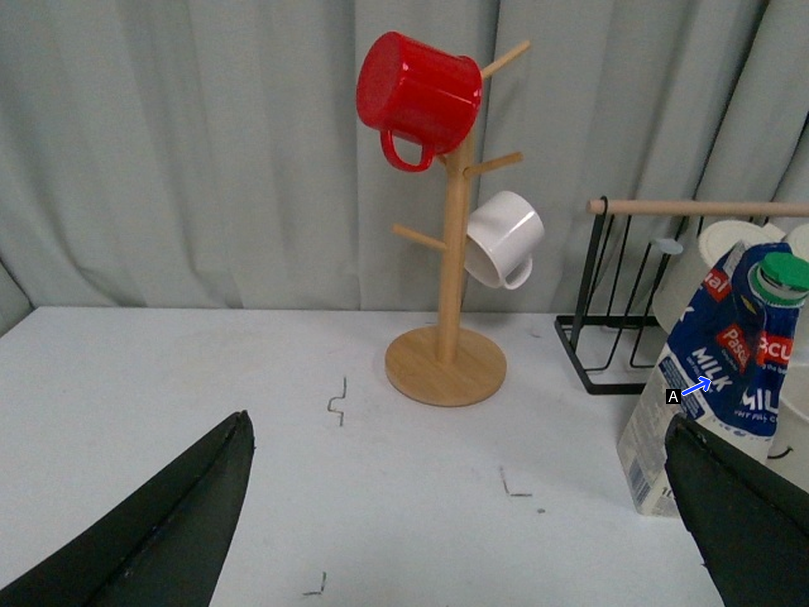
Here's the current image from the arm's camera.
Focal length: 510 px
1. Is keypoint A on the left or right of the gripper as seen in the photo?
Right.
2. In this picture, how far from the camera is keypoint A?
About 13.1 inches.
